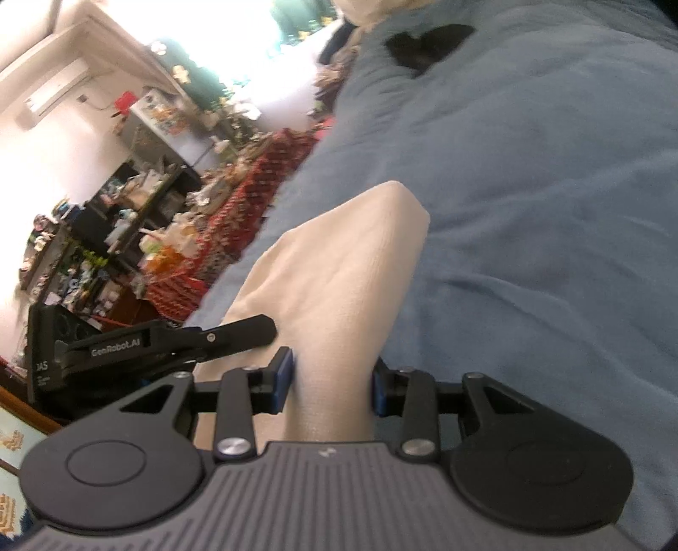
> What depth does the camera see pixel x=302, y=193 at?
649 mm
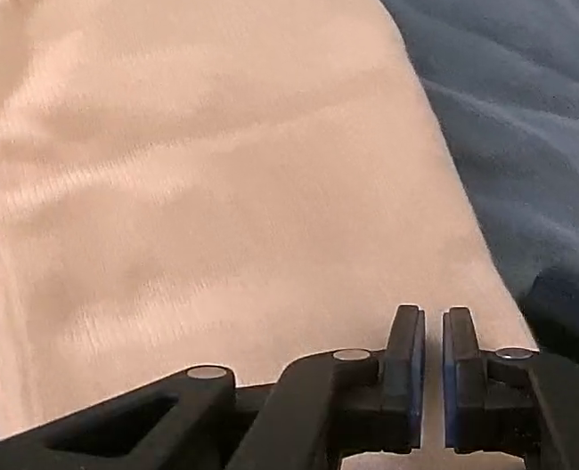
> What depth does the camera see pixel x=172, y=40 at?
193 mm
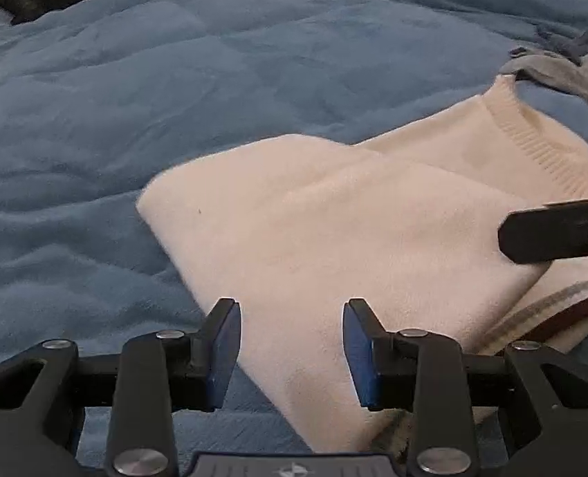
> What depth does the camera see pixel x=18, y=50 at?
658 mm
